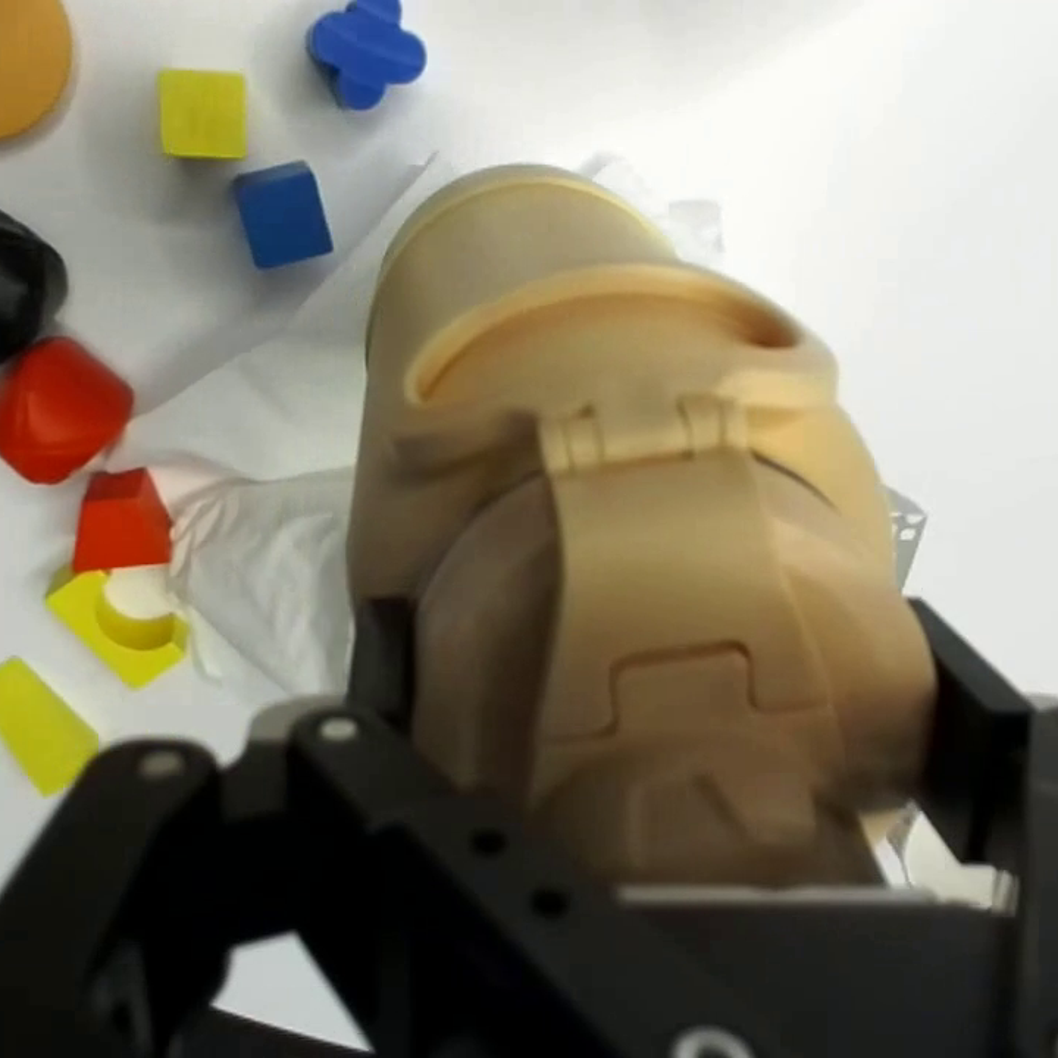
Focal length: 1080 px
Relative to the camera, the red block at (58, 401) sits at a depth of 17 in.
A grasp on the red block at (58, 401) requires a jaw opening of about 2 in.
